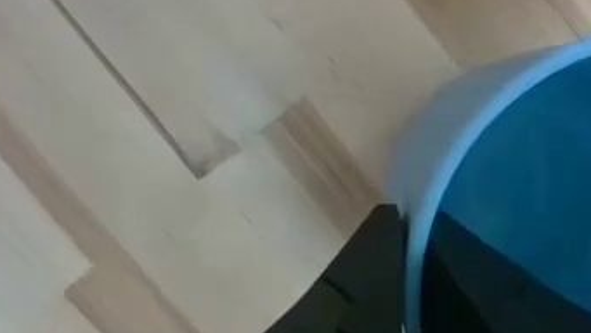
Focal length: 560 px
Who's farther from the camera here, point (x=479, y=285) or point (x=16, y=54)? point (x=16, y=54)
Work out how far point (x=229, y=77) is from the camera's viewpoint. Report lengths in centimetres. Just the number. 18.2
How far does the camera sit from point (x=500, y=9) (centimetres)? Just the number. 17.3
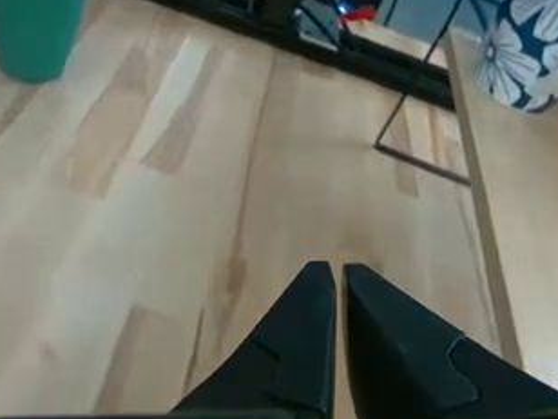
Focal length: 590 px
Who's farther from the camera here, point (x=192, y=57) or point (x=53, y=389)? point (x=192, y=57)
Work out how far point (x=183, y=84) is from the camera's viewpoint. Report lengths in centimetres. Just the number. 56.4
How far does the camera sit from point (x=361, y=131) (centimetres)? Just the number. 61.6
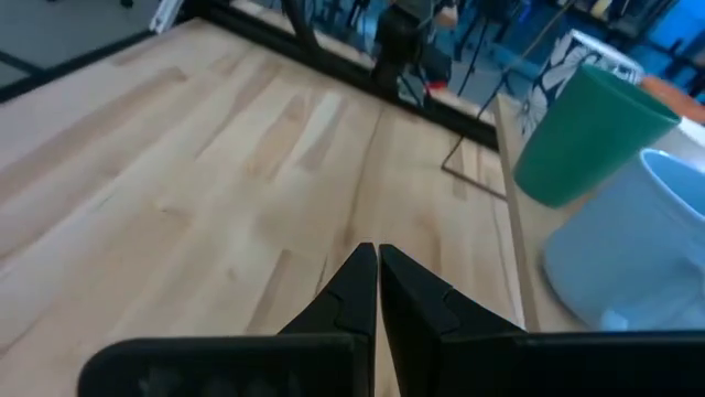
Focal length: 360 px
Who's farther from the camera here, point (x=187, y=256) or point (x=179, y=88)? point (x=179, y=88)
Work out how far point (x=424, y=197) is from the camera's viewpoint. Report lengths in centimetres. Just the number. 50.7
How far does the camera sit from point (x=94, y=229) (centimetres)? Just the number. 30.1
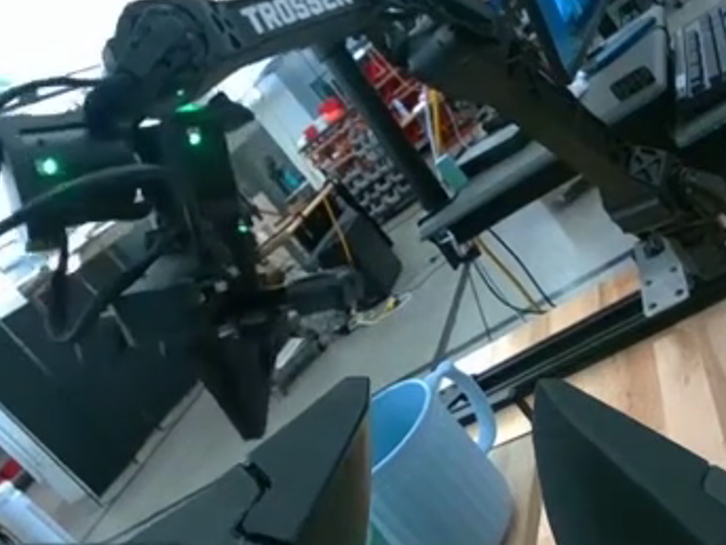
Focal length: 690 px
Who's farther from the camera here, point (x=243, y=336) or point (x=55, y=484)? point (x=55, y=484)
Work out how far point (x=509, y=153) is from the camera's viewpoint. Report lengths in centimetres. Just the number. 119.4
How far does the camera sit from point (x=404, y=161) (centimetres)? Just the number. 117.2
